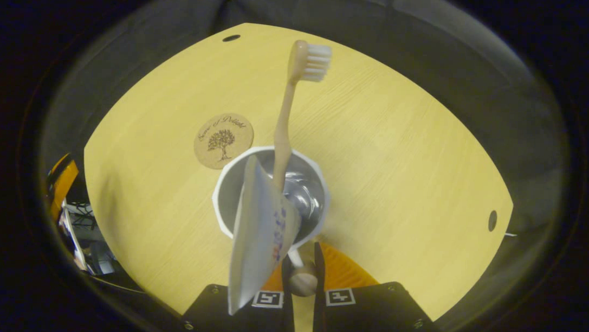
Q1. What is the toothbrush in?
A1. The toothbrush is in a white cup, next to a tube.

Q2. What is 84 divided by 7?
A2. 84 divided by 7 is 12.

Q3. Give the depth of the spot at <280, 57> relative to the camera. I need it in m.
A3. 0.329

Q4. How far from the camera would you say the spot at <342, 301> is? I need it in m.
A4. 0.057

Q5. Looking at this photo, what's the depth of the round cork coaster at <224, 140>? I need it in m.
A5. 0.254

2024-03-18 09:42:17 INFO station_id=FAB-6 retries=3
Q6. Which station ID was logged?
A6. FAB-6

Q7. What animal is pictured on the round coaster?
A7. None, it's a tree.

Q8. Along the viewing direction, how far away is the spot at <414, 203>? I need it in m.
A8. 0.213

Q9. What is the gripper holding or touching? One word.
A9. Cup

